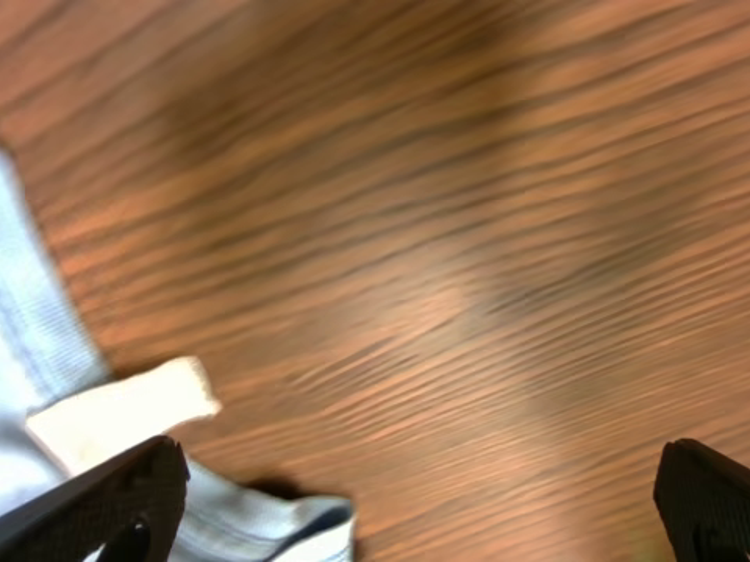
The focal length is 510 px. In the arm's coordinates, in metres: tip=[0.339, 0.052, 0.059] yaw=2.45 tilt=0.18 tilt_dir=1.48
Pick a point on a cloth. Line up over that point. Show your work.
Cloth: at (13, 358)
Where the gripper would land: (398, 274)
Gap right in the picture ~ -0.122 m
Gap up in the picture ~ -0.025 m
Picture right, in the arm's axes = (cos(yaw), sin(yaw)) = (cos(2.45), sin(2.45)) = (-0.770, 0.638)
Picture up, in the arm's axes = (-sin(yaw), cos(yaw)) = (-0.638, -0.770)
Move = gap right * picture right + gap up * picture up = -0.122 * (-0.770, 0.638) + (-0.025) * (-0.638, -0.770) = (0.110, -0.059) m
Goal = tip + move = (0.339, 0.052) + (0.110, -0.059) = (0.449, -0.007) m
Length of the move = sqrt(0.110**2 + (-0.059)**2) = 0.125 m
Lined up before moving (within 0.02 m)? 0.125 >= 0.02, so no
